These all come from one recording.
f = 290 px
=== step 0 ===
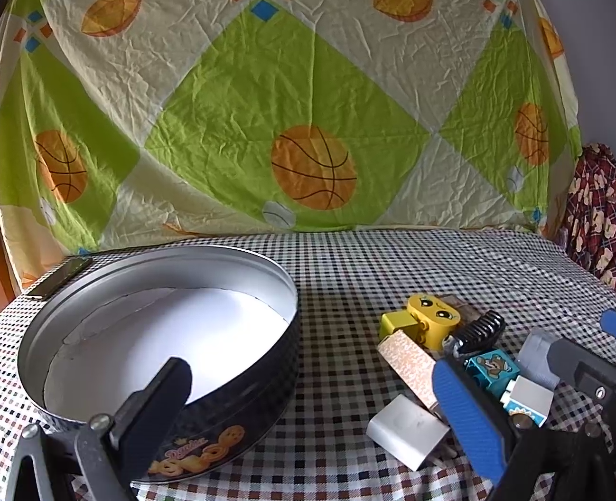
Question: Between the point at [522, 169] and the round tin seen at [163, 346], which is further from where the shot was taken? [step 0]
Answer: The point at [522, 169]

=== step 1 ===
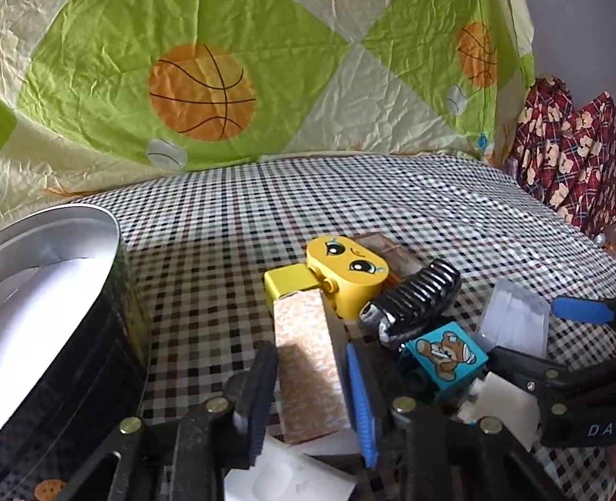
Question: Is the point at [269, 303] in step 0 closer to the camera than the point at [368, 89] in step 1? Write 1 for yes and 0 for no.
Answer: 1

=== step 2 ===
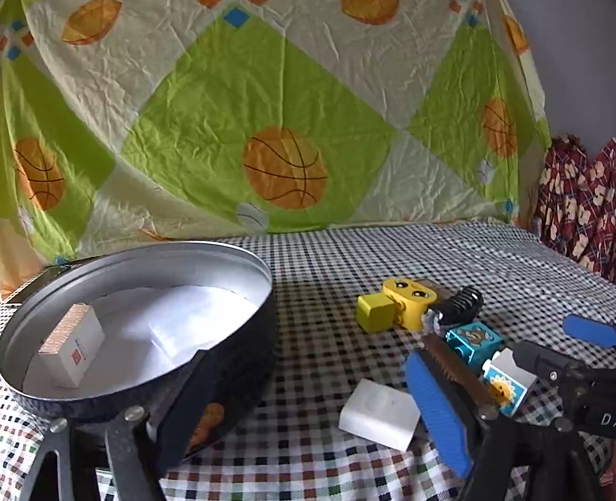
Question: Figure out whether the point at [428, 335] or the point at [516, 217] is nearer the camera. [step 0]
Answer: The point at [428, 335]

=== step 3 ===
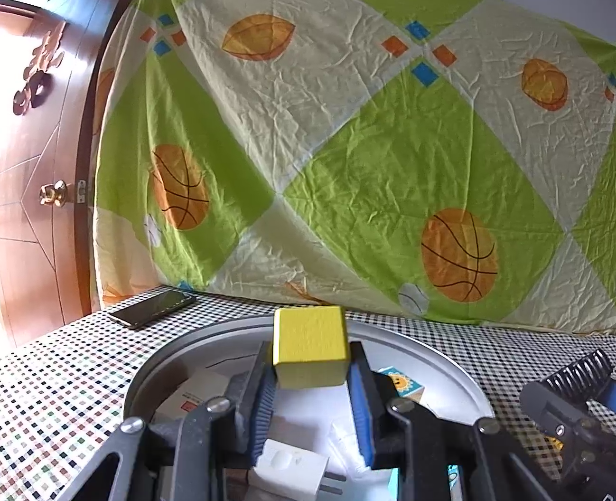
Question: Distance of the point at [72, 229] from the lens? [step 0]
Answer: 0.457 metres

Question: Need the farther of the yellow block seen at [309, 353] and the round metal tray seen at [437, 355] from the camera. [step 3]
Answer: The round metal tray

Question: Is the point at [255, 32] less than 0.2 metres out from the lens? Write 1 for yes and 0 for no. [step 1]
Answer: 0

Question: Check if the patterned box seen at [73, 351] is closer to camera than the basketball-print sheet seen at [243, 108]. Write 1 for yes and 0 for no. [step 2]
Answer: 1

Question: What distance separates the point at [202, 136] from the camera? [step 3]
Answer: 0.483 metres

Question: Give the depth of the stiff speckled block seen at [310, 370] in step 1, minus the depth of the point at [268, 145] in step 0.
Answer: -0.367 metres

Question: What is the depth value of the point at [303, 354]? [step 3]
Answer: 0.101 metres

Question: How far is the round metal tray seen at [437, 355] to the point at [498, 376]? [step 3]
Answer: 0.163 metres

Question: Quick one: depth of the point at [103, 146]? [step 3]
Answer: 0.478 metres

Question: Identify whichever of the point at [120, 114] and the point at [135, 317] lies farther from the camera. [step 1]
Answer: The point at [120, 114]

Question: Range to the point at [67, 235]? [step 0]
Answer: 0.463 metres

